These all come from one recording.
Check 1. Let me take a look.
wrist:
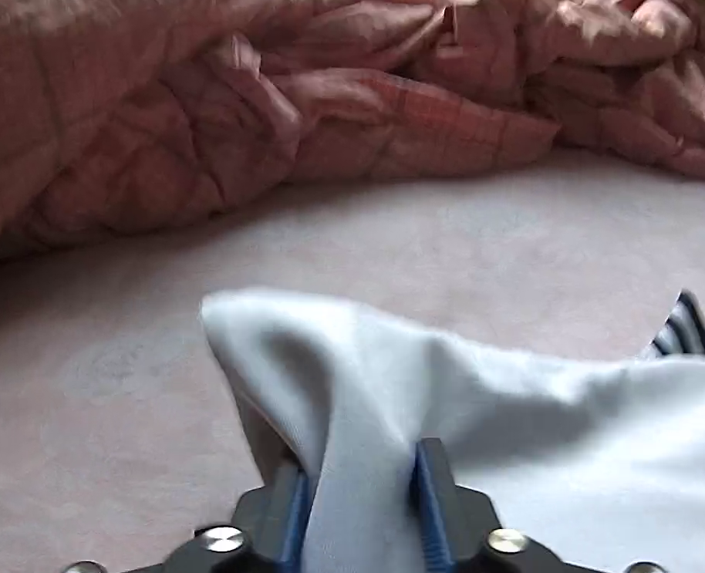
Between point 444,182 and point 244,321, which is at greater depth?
point 444,182
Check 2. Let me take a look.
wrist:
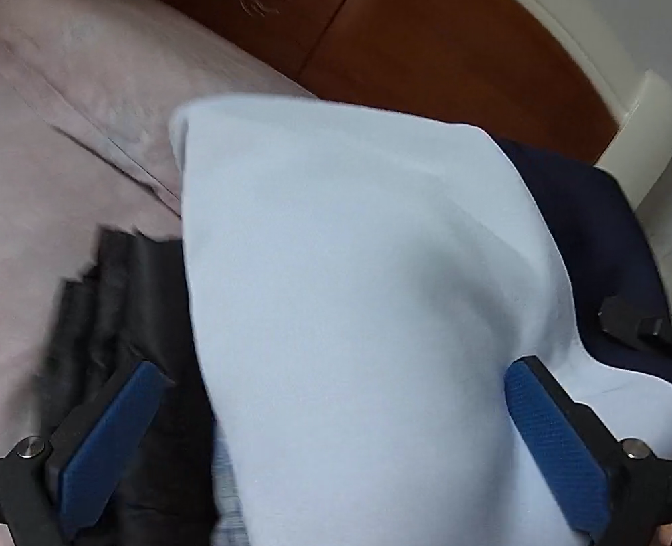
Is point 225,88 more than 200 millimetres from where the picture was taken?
yes
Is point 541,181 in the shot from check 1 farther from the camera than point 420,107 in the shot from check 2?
no
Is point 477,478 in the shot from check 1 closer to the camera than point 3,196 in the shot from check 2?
yes
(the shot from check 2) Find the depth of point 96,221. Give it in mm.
approx. 286 millimetres
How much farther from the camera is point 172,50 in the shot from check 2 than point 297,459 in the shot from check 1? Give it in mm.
276 millimetres
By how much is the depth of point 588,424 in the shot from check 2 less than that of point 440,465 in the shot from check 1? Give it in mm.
33 millimetres
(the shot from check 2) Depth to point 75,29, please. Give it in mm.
approx. 348 millimetres
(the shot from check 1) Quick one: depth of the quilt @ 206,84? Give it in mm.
approx. 344 millimetres
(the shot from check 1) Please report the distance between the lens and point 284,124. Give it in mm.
approx. 371 millimetres
